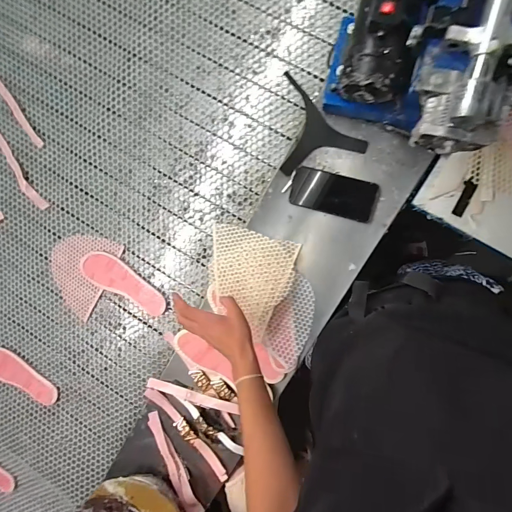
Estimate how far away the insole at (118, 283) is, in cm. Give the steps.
Edge pixels: (82, 258), (166, 305)
True size ≈ 22.9 cm
Size in the image = √((166 − 82)² + (305 − 258)²) = 96 px
Focal length ≈ 320 px
Depth = focal length × true size / size in the image = 320 × 22.9 / 96 = 76.3 cm
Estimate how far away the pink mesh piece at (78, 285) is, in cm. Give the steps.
Edge pixels: (116, 242), (78, 319)
True size ≈ 21.0 cm
Size in the image = √((116 − 78)² + (319 − 242)²) = 86 px
Depth = focal length × true size / size in the image = 320 × 21.0 / 86 = 78.1 cm
